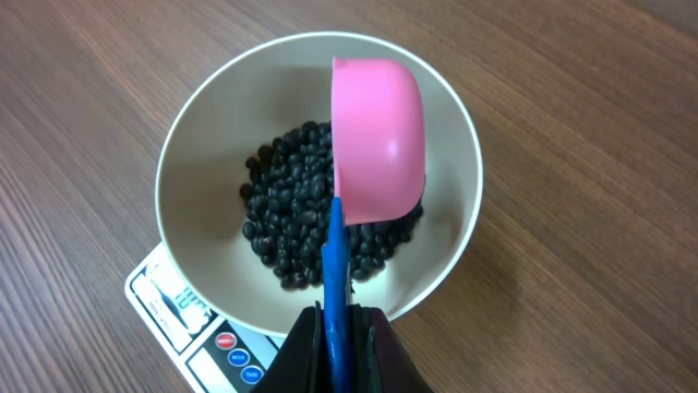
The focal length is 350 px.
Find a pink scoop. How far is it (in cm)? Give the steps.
Position in the image: (378, 149)
Edge pixels: (333, 141), (424, 141)
Apparent size = 424 - 333 = 91 px
Physical size: about 3.3 cm
Depth = focal length * physical size / apparent size = 350 * 3.3 / 91 = 12.7 cm
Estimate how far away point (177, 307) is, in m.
0.25
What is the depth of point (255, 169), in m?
0.24
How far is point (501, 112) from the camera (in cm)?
29.1
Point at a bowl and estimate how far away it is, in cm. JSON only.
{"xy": [267, 91], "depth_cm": 22.9}
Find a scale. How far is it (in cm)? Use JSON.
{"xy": [221, 355], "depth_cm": 23.4}
